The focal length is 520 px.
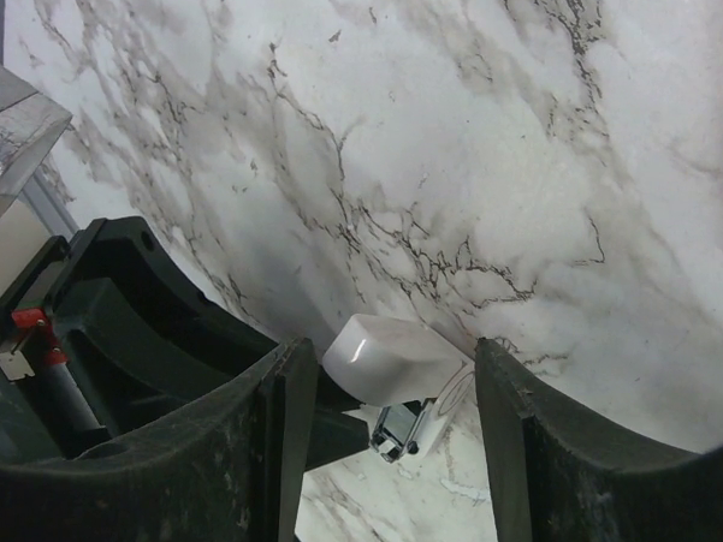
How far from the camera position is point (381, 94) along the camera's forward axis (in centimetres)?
19.2

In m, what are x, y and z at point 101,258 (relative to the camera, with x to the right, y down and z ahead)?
(-0.087, -0.004, 0.185)

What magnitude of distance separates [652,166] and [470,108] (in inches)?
2.36

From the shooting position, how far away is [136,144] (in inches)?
12.41

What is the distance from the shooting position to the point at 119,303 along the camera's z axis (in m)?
0.161

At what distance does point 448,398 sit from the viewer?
18.9 centimetres

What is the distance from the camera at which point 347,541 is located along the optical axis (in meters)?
0.276

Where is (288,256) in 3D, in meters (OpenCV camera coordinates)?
(-0.034, -0.007, 0.249)

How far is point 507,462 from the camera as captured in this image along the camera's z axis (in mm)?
92

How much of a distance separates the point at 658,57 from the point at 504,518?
120mm

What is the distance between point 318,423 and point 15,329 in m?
0.102

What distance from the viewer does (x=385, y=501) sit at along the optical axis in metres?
0.247

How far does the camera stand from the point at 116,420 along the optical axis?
0.532 feet

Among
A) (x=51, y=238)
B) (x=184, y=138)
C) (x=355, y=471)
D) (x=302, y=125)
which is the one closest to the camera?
(x=51, y=238)

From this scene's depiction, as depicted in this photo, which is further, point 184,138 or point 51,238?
point 184,138

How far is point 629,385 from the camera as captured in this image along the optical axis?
155 millimetres

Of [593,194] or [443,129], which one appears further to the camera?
[443,129]

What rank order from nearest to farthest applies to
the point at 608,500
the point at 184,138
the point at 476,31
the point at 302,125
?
the point at 608,500, the point at 476,31, the point at 302,125, the point at 184,138

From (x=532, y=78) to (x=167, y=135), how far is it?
208mm

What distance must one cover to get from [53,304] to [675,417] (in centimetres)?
18.3

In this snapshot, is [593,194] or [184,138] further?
[184,138]

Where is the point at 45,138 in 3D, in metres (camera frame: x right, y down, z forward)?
(-0.077, -0.032, 0.136)

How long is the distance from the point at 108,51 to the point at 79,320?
0.224 m
